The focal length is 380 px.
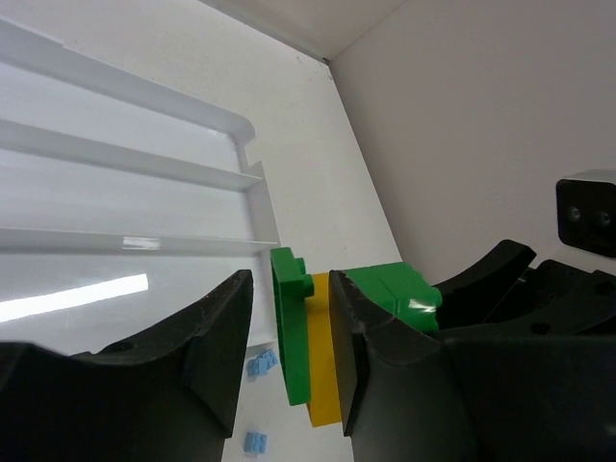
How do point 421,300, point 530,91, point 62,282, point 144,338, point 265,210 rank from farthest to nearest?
point 530,91 > point 265,210 > point 62,282 > point 421,300 > point 144,338

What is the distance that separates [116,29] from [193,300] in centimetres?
30.3

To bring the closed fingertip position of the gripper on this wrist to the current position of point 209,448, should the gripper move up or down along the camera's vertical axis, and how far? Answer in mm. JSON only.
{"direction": "down", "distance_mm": 32}

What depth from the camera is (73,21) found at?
14.27 inches

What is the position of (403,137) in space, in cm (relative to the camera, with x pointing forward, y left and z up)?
(74.4, -18.6, 19.6)

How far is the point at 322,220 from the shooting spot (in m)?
0.56

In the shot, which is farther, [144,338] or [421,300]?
[421,300]

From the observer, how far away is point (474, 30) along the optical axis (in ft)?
2.13

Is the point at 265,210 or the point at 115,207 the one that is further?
the point at 265,210

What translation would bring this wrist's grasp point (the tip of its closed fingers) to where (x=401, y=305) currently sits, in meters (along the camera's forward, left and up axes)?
(0.013, -0.046, -0.014)

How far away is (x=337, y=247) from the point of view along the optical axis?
567 millimetres

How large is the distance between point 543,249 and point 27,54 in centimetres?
70.4

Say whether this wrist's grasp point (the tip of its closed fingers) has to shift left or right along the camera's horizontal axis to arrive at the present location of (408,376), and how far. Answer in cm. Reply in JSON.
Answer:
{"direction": "right", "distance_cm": 1.8}

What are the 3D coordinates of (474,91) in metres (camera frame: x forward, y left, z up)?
(0.656, -0.290, 0.254)

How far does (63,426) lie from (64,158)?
1.073 feet

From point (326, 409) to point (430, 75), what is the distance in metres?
0.69

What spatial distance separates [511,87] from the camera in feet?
2.04

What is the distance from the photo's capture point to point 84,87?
0.34 metres

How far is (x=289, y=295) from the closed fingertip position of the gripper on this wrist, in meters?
0.008

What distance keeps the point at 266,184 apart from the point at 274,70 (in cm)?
27.9

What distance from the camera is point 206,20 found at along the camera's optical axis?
0.53m

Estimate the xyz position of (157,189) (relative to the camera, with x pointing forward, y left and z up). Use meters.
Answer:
(0.363, 0.148, 0.046)

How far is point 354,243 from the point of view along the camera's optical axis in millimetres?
609

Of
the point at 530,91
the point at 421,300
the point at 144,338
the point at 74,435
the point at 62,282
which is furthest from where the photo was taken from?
the point at 530,91

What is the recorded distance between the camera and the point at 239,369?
0.12 meters

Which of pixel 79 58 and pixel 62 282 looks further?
pixel 79 58

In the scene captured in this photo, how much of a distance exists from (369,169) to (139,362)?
76.8cm
